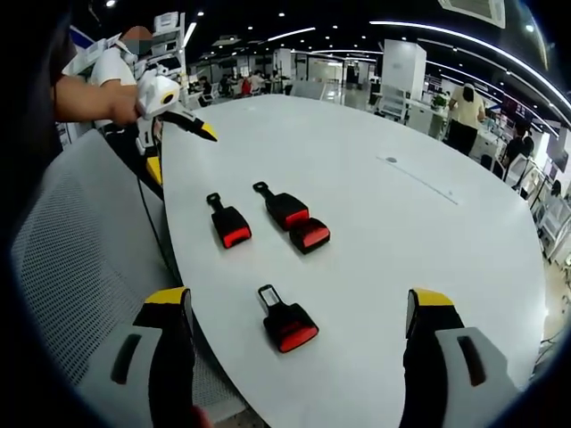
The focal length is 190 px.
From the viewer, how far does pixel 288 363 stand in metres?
0.170

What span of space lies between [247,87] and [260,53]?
7.629ft

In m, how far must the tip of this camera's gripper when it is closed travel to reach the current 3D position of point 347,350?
0.134

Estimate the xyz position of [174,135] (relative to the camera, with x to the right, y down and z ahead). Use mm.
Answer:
(-643, -429, 825)

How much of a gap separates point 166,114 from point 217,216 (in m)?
0.232

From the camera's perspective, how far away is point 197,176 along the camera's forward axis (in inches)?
18.49

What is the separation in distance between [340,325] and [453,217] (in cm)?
43.4

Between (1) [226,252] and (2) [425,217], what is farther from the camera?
(2) [425,217]

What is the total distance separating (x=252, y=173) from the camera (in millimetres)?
479

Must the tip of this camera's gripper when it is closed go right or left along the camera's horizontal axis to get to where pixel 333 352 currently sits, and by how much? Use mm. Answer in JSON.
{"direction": "right", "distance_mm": 46}

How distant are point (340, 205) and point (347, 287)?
0.619ft

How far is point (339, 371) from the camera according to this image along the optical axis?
15.9cm

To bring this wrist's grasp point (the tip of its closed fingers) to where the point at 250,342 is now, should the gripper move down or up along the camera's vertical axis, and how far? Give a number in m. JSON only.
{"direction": "down", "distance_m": 0.095}

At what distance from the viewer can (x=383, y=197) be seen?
0.417 metres

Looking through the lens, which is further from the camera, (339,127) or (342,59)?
(342,59)

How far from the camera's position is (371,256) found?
0.953 feet

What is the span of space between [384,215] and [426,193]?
0.215 metres

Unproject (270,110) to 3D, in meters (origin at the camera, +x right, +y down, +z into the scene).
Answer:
(-0.132, -0.650, 1.048)

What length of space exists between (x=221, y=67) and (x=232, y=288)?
678.1cm

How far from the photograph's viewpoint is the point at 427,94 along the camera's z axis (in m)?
3.210

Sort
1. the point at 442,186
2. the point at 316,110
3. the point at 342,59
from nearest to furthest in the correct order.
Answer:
the point at 442,186 → the point at 316,110 → the point at 342,59

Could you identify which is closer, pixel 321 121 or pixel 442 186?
pixel 442 186

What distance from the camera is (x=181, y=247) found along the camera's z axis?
0.293m

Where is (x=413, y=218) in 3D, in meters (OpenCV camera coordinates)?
(0.275, 0.008, 0.364)

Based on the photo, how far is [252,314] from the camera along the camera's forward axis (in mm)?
217

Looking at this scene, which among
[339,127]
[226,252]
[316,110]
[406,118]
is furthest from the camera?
[406,118]

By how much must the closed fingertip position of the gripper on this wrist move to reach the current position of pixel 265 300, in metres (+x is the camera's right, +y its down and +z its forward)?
(-0.039, 0.053, 0.104)
